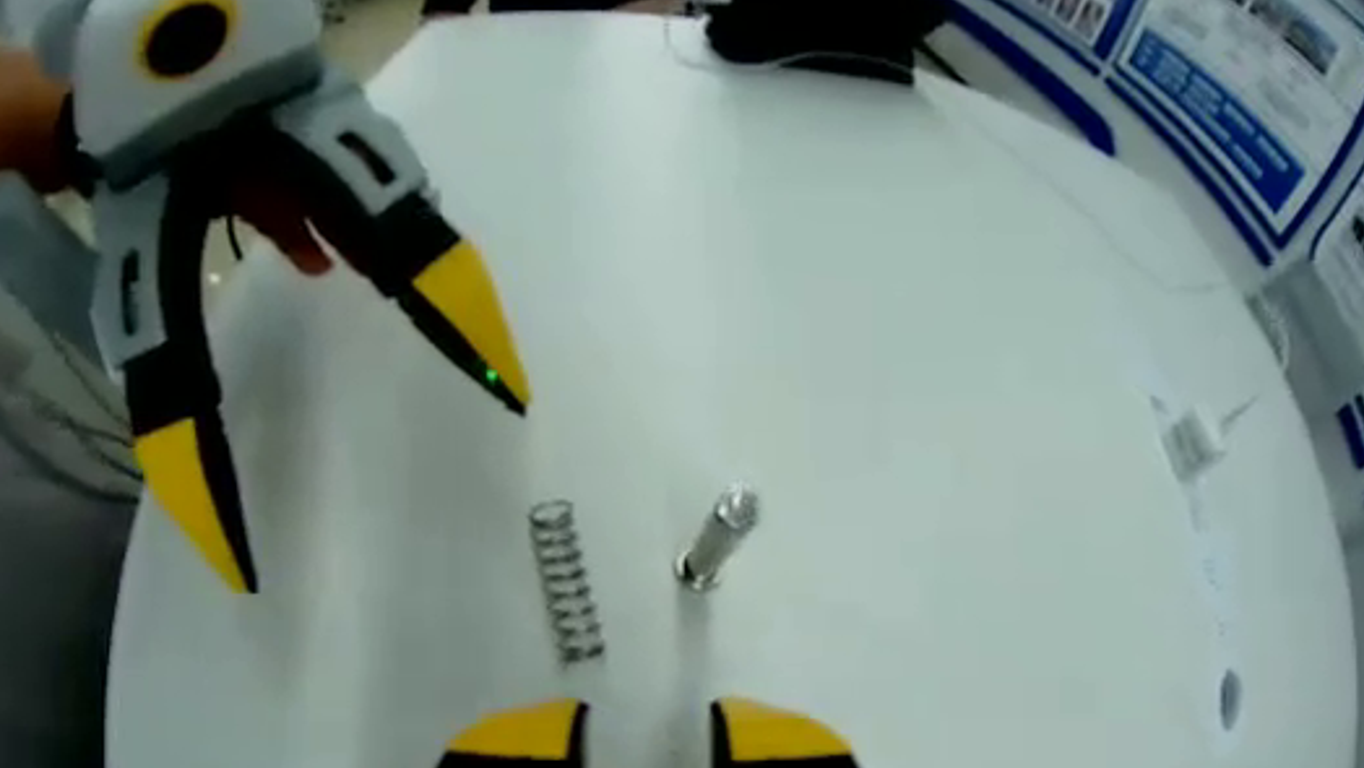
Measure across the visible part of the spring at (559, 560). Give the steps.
Actual span ≈ 5.1 cm
Endpoints: (546, 504), (583, 659)
Apparent span = √((583 - 546)² + (659 - 504)²) = 159 px
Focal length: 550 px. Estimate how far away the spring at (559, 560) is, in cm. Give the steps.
Distance = focal length × actual span / apparent span = 550 × 5.1 / 159 = 17.6 cm
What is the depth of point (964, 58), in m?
2.340
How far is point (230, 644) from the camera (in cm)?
14.6
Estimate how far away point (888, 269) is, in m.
0.273
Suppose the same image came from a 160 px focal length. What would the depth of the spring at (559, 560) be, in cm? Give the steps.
Distance = focal length × actual span / apparent span = 160 × 5.1 / 159 = 5.1 cm
